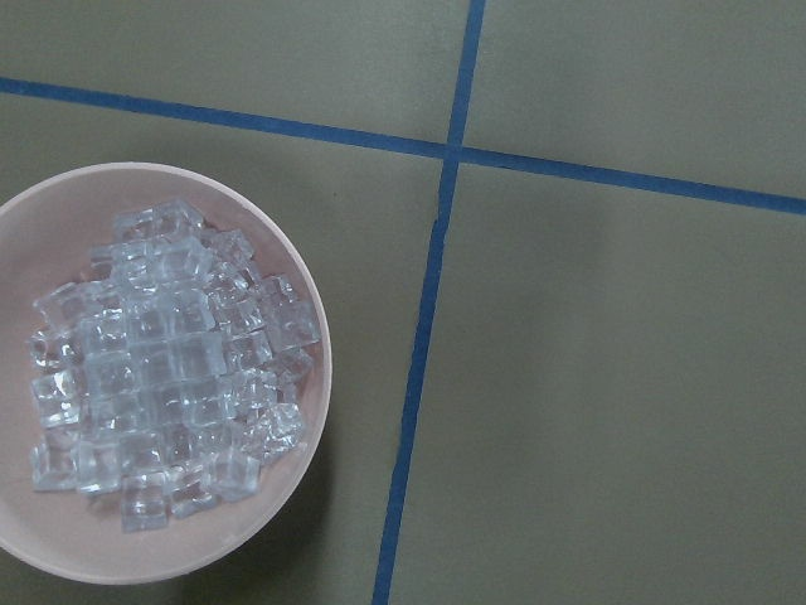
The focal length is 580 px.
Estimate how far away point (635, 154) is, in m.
0.38
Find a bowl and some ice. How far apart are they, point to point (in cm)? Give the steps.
Bowl: pixel (68, 535), depth ~ 30.0 cm
Ice: pixel (144, 507), depth ~ 31.8 cm
Gap across the image ~ 3.3 cm
Depth gap = 31.8 - 30.0 = 1.8 cm
Straight-line distance = sqrt(gap across the image**2 + depth gap**2) = sqrt(3.3**2 + 1.8**2) = 3.8 cm
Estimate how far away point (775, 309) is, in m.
0.37
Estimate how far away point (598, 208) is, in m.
0.38
